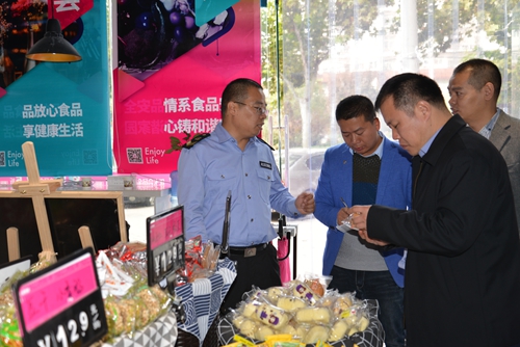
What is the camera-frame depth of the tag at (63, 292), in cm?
84.4
